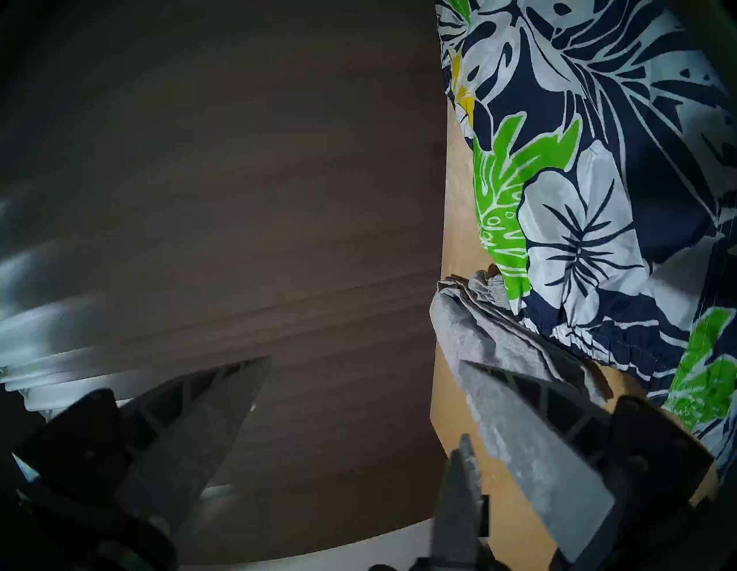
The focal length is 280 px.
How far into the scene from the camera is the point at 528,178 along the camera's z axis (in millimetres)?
203

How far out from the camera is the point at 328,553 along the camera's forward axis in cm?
109.7

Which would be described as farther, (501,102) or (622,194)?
(501,102)

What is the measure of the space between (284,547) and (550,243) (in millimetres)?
2380

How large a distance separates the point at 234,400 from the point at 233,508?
8.342 ft

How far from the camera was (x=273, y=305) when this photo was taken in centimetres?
103.7

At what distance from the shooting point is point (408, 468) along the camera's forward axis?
2.01 metres

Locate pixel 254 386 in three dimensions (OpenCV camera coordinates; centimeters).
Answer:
(-4.0, 3.8, 9.9)

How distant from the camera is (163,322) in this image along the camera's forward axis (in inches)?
38.01

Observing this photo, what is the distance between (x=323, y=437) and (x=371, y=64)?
5.910 ft

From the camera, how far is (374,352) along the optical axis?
1.30 m

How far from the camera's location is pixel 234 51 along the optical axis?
1.892 ft

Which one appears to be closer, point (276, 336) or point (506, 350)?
point (506, 350)

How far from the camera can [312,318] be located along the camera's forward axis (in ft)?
3.64

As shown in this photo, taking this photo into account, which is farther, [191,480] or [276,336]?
[276,336]

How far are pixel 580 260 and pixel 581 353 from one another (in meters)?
0.08

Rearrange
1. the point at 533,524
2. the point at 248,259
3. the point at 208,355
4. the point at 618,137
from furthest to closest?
the point at 208,355 → the point at 248,259 → the point at 533,524 → the point at 618,137

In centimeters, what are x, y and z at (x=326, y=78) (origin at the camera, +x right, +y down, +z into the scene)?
(-10.0, -53.5, 67.5)

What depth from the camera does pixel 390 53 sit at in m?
0.67

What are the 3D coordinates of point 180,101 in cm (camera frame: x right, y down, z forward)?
(-46.4, -46.0, 61.0)

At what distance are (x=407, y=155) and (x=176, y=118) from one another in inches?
25.84

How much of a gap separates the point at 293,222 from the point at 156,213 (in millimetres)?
409

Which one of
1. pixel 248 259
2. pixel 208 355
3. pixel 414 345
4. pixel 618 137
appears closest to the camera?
pixel 618 137
